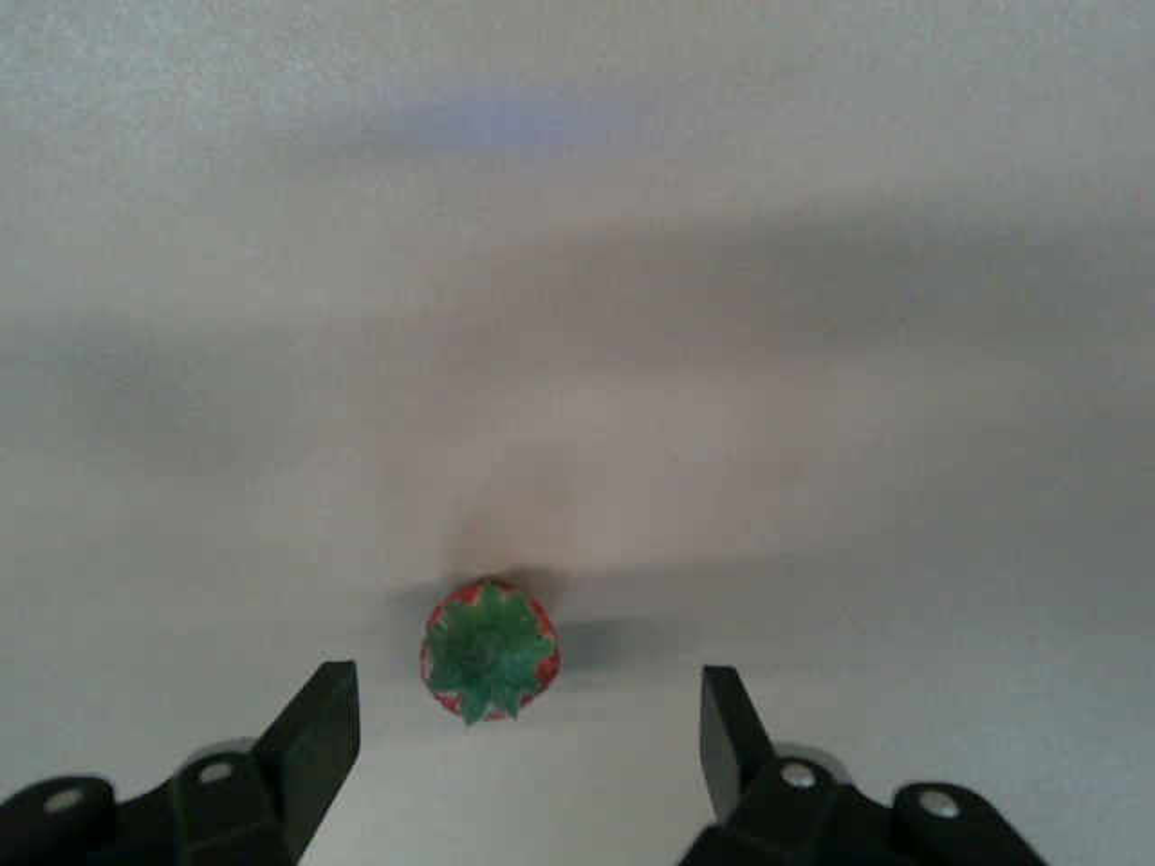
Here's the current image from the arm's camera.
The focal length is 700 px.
The scene depth at the strawberry located at column 491, row 657 is 163 mm.
The width across the strawberry located at column 491, row 657 works out to 32 mm.
